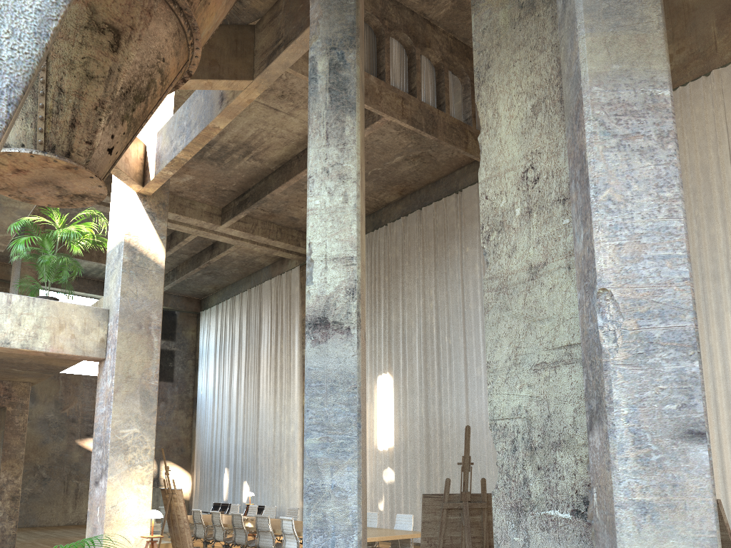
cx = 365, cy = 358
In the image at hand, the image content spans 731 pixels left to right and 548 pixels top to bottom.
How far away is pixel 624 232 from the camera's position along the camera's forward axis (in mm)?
2230

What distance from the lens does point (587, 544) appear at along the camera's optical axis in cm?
296

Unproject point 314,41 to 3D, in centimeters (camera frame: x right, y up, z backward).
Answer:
(-33, 203, -400)

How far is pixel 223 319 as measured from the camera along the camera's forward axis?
25.1m

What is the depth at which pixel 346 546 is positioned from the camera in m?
3.40

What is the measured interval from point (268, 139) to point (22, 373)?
742 cm

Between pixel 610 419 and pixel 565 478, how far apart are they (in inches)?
41.3

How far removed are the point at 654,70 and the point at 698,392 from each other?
3.95 ft

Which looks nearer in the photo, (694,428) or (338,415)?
(694,428)

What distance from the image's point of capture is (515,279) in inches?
137

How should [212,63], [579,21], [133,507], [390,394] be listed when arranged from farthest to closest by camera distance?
[390,394] > [133,507] > [212,63] > [579,21]

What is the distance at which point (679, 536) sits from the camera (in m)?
2.03

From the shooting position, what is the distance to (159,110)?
9360mm

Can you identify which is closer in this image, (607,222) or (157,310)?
(607,222)

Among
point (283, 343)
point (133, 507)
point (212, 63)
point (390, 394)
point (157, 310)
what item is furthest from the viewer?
point (283, 343)

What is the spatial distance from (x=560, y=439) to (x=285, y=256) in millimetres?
18198

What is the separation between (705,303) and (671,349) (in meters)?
9.84

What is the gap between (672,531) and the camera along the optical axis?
2034 mm

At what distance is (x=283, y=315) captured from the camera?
21518 millimetres

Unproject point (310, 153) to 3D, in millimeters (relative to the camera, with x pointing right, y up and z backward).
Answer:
(-335, 1258, -3848)

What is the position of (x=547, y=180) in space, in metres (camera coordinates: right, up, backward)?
(0.98, 0.96, -3.38)

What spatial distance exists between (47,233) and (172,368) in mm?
17346

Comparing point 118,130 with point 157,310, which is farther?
point 157,310
